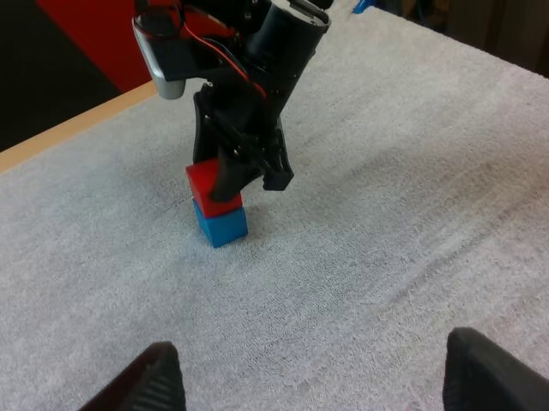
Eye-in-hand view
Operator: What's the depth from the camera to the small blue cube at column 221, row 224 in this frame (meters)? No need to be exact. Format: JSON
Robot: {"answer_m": 0.48}
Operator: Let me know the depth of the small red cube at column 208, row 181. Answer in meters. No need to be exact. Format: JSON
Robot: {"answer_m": 0.45}
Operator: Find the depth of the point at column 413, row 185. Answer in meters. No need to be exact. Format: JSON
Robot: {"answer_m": 0.55}
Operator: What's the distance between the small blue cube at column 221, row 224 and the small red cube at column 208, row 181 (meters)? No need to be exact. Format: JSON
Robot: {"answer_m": 0.05}
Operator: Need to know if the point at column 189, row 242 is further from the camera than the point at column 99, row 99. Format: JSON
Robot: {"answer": false}
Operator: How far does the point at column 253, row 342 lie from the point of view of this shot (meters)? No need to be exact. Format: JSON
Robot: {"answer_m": 0.44}
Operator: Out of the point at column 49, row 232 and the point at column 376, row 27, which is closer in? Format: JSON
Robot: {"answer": "point at column 49, row 232"}
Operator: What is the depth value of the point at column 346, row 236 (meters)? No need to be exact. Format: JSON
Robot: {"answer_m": 0.50}
